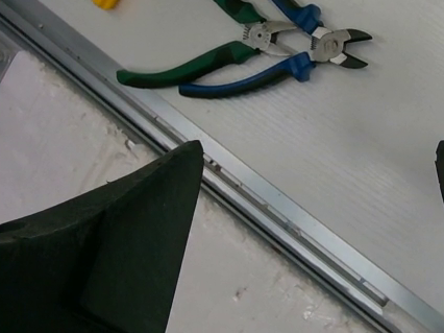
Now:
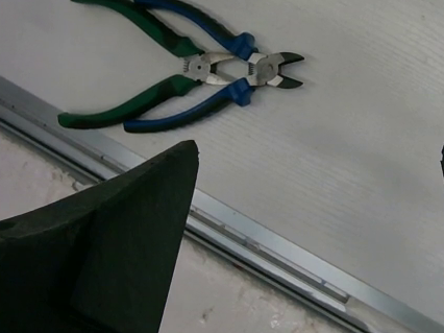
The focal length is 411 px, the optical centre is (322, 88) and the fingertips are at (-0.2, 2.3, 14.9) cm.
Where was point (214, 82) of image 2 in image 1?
[273, 53]
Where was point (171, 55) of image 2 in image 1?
[232, 21]
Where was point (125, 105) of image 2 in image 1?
[182, 68]
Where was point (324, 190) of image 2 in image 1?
[377, 185]
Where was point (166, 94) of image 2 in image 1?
[223, 60]
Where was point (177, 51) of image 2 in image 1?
[239, 17]
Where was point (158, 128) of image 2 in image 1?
[213, 95]
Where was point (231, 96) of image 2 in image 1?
[291, 70]
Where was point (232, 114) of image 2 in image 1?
[290, 92]
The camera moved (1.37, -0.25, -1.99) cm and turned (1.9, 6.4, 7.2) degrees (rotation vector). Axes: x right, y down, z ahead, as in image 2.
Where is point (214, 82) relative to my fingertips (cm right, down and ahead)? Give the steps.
Same point in image 1: (273, 53)
Lens distortion: small
Without the rotation = (273, 53) rotated by (-1.9, -6.4, -7.2) degrees = (223, 76)
Disparity in x = 223 - 214 = 9 px, too small to triangulate
Estimated depth ≈ 31.8 cm
Right of the camera = (x - centre x) · depth / focal length = (214 - 322) · 31.8 / 411 = -8.4 cm
Down from the camera = (y - centre y) · depth / focal length = (82 - 88) · 31.8 / 411 = -0.5 cm
Offset = (right, down, depth) - fingertips = (-8.4, -0.5, 31.8) - (-0.2, 2.3, 14.9) = (-8.2, -2.8, 16.9) cm
Is that point where the fingertips would close? no
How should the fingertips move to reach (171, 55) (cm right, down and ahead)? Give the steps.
Same point in image 1: (232, 21)
Lens distortion: small
Without the rotation = (232, 21) rotated by (-1.9, -6.4, -7.2) degrees = (176, 48)
Disparity in y = 48 - 55 = -7 px, too small to triangulate
Estimated depth ≈ 33.2 cm
Right of the camera = (x - centre x) · depth / focal length = (171 - 322) · 33.2 / 411 = -12.2 cm
Down from the camera = (y - centre y) · depth / focal length = (55 - 88) · 33.2 / 411 = -2.7 cm
Offset = (right, down, depth) - fingertips = (-12.2, -2.7, 33.2) - (-0.2, 2.3, 14.9) = (-12.0, -5.0, 18.3) cm
Is that point where the fingertips would close? no
